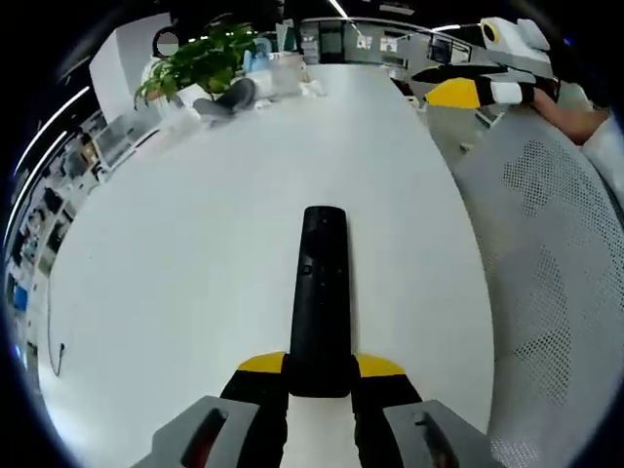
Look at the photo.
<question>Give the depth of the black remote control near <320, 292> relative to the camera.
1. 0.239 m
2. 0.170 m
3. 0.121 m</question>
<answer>3</answer>
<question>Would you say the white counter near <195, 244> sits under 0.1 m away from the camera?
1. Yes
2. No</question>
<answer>2</answer>
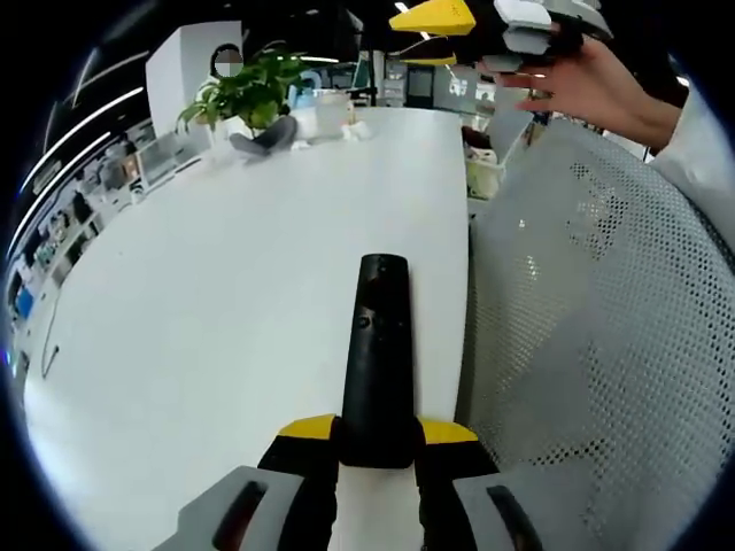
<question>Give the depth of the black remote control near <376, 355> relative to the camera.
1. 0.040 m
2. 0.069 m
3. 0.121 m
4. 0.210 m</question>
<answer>3</answer>
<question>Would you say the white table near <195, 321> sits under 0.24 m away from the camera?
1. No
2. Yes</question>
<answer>2</answer>
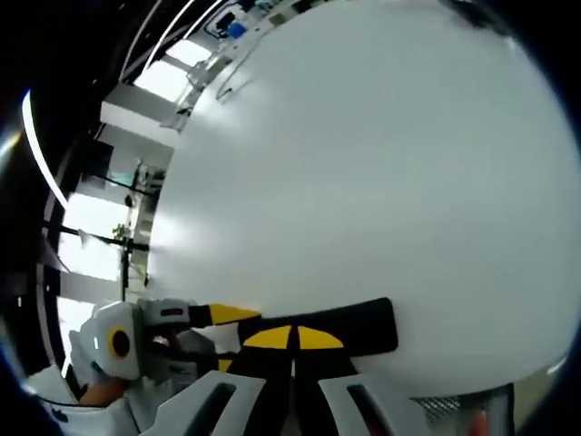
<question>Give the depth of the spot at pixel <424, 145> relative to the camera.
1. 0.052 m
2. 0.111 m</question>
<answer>2</answer>
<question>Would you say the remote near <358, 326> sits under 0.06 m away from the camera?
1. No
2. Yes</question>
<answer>1</answer>
